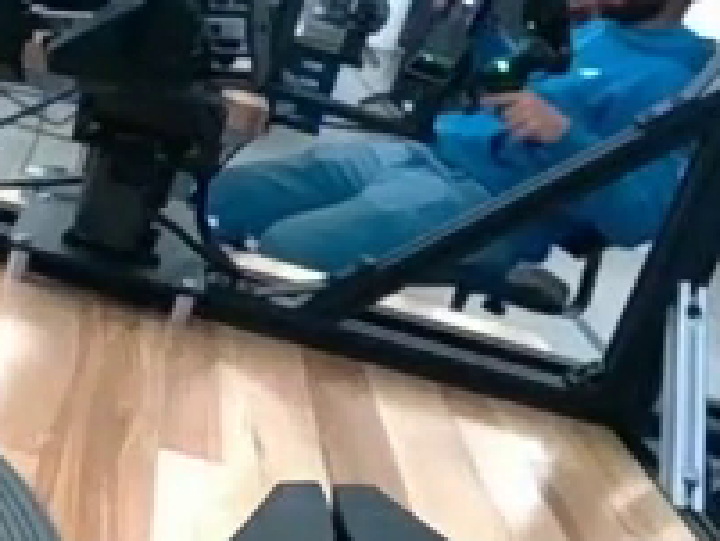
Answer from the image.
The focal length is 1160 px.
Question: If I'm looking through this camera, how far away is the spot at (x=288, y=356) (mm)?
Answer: 728 mm from the camera.

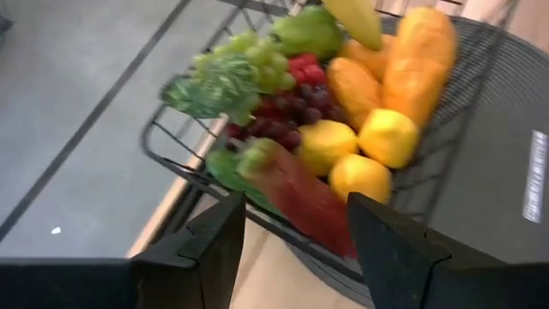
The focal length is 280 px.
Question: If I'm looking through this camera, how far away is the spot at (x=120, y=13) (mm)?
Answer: 1878 mm from the camera.

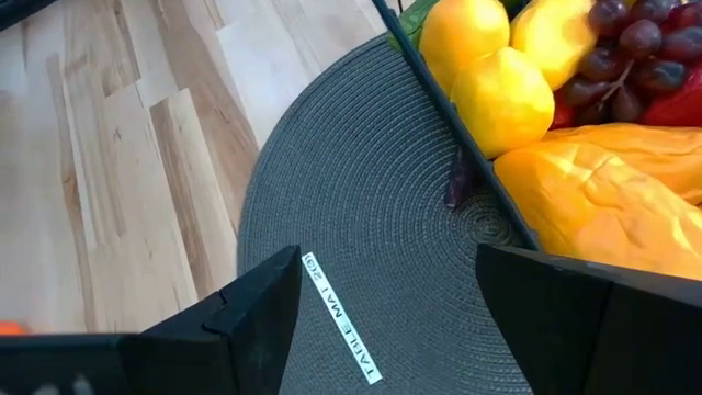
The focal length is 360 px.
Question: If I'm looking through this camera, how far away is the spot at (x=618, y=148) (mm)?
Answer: 184 mm from the camera.

